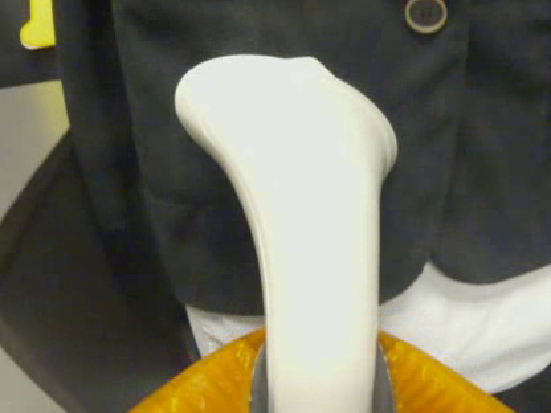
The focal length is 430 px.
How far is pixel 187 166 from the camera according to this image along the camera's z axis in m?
0.22

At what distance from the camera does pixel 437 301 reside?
0.28 meters

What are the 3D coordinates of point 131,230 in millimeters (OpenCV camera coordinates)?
(-103, 22, 293)

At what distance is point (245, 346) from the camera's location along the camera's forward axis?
13.6 cm

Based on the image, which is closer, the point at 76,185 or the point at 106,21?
the point at 106,21

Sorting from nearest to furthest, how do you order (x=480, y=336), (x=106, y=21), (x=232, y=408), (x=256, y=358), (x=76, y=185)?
(x=232, y=408) < (x=256, y=358) < (x=106, y=21) < (x=76, y=185) < (x=480, y=336)

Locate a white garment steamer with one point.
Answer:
[301, 209]

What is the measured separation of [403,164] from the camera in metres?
0.22

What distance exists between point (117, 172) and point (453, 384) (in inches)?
9.23

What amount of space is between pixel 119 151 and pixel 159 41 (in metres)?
0.09

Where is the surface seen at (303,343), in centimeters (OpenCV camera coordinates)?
(0.7, 4.5, 11.6)

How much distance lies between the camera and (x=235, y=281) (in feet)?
0.81

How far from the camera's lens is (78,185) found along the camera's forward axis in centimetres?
25.8

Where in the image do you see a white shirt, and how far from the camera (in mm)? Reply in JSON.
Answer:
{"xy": [490, 324], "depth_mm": 291}

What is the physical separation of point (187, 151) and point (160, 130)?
0.74 inches

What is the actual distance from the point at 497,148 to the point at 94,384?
0.30m

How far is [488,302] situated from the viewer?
0.28 metres

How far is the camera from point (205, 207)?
22.7 cm

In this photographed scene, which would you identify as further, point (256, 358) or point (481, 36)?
point (481, 36)
